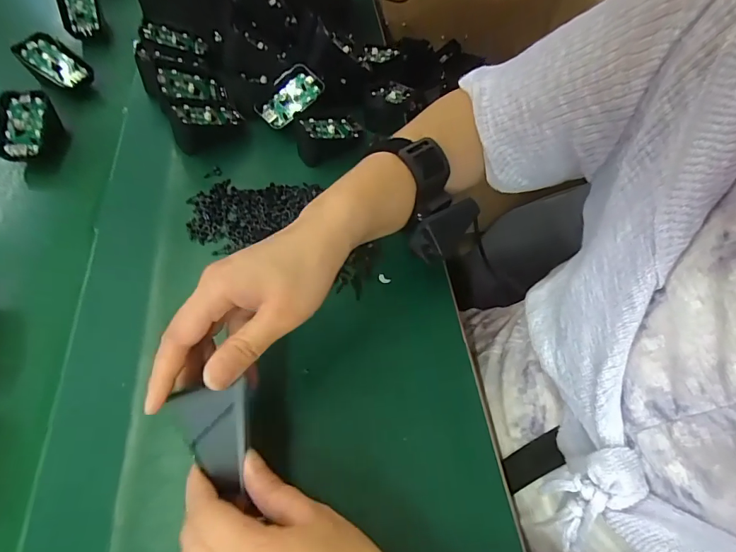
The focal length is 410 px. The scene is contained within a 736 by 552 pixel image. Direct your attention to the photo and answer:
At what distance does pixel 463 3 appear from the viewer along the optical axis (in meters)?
0.853

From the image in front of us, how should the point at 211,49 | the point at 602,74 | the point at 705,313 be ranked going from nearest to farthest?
the point at 705,313, the point at 602,74, the point at 211,49

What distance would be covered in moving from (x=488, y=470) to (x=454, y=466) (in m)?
0.024

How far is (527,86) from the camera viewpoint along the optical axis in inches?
10.95

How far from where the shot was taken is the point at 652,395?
19.6 centimetres

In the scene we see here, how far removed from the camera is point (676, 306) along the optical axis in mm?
187

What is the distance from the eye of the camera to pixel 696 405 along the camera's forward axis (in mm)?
181

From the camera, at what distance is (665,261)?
191 millimetres

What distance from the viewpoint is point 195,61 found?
0.471 m

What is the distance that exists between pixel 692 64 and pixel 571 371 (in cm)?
16.5

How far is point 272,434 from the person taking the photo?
302mm

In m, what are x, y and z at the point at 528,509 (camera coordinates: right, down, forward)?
(0.117, 0.171, 0.290)

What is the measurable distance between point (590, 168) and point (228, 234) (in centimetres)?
28.8

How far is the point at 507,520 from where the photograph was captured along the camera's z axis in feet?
0.890

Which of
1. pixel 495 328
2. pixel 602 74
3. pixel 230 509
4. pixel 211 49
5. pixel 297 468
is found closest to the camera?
pixel 230 509

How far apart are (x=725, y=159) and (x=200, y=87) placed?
44.8 centimetres

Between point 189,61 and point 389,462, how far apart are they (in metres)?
0.458

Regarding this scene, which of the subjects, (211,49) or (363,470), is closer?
(363,470)

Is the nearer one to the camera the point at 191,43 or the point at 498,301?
the point at 191,43

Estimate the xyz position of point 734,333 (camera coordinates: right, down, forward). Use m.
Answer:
(0.151, 0.024, 0.167)

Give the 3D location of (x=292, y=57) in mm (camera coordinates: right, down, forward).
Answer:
(-81, -232, 458)

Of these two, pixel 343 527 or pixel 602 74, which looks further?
pixel 602 74

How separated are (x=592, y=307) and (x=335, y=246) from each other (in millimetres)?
154
